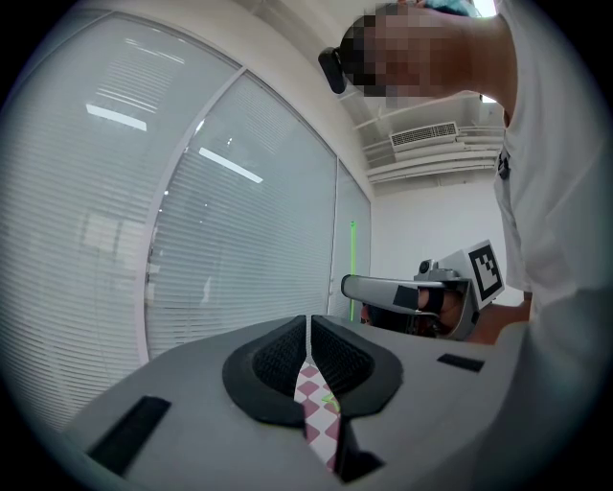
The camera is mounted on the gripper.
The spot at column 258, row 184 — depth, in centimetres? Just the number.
63.8
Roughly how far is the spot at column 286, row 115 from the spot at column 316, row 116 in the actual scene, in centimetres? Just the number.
41.7
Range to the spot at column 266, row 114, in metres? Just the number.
0.668
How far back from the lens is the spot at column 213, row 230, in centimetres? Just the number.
47.9
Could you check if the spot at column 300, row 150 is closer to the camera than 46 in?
Yes.
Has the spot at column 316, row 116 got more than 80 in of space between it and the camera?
No.
